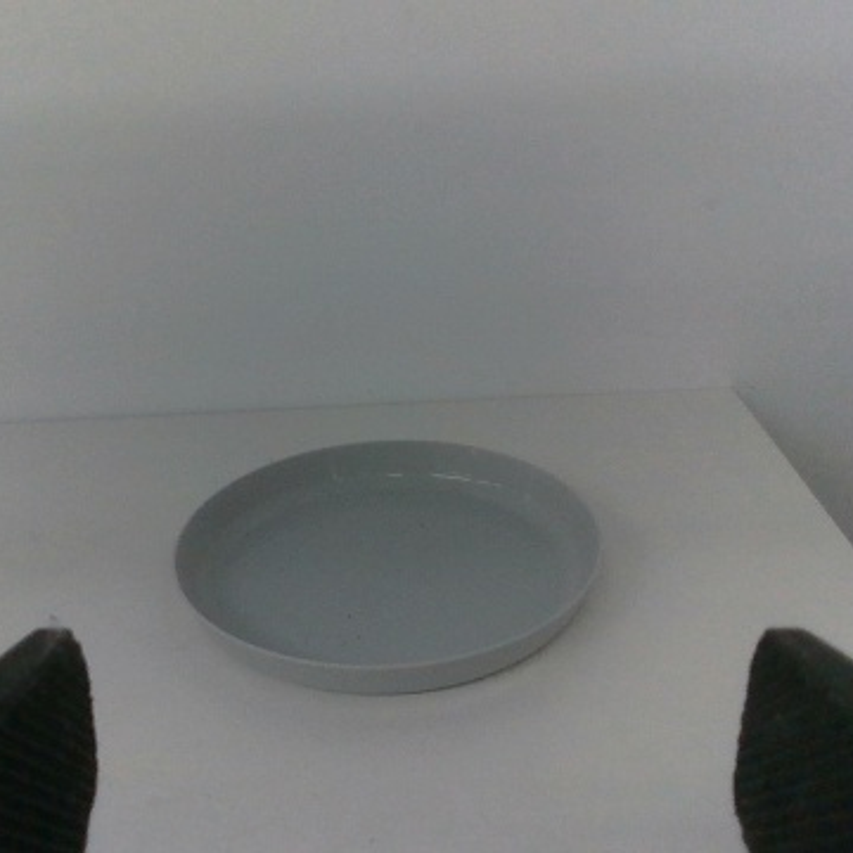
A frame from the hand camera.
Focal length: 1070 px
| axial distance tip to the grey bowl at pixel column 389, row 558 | 0.340 metres |
